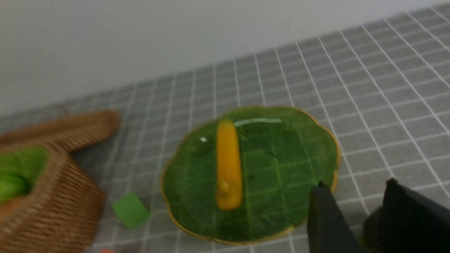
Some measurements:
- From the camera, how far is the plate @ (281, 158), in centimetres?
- 48.3 cm
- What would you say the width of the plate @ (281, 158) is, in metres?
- 0.242 m
